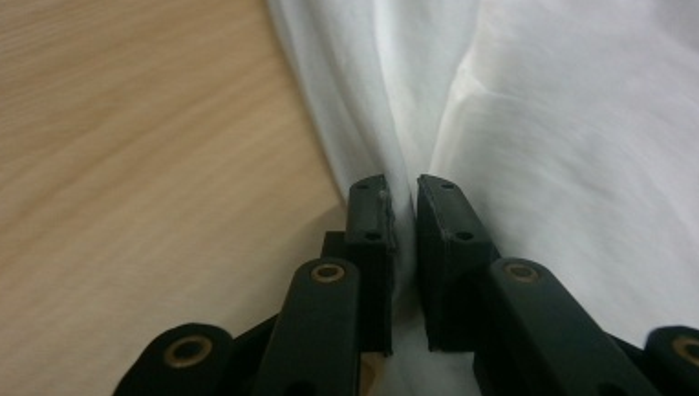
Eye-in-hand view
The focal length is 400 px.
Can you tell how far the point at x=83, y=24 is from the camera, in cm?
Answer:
15.4 centimeters
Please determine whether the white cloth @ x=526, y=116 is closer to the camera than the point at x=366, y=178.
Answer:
No
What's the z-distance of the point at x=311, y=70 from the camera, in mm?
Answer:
132 millimeters
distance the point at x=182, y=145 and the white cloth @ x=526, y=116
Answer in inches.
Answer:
4.6 inches
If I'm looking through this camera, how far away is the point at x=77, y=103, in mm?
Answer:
137 millimeters
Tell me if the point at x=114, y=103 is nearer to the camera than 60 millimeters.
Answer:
No
